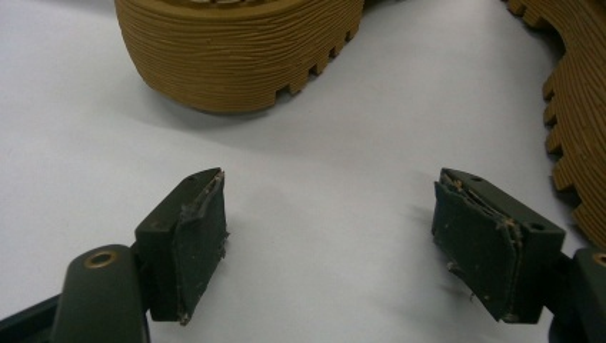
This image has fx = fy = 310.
Which one's further back, the surface at column 36, row 107 or the surface at column 107, row 17? Answer in a sentence.
Measured from the camera, the farther of the surface at column 36, row 107 and the surface at column 107, row 17 is the surface at column 107, row 17.

What's the distance from my viewpoint to the surface at column 486, row 22? Answer in a sentence.
From where the picture was taken, the surface at column 486, row 22 is about 7.0 inches away.

Which is closer: the surface at column 225, row 316, the surface at column 559, row 100? Answer in a sentence.
Checking the surface at column 225, row 316 against the surface at column 559, row 100, the one with less depth is the surface at column 225, row 316.

I need to know if the surface at column 202, row 287 is closer than 6 inches to the camera.
Yes.

Quick one: depth of the surface at column 143, row 166? Answer in a sentence.
The estimated depth of the surface at column 143, row 166 from the camera is 4.8 inches.

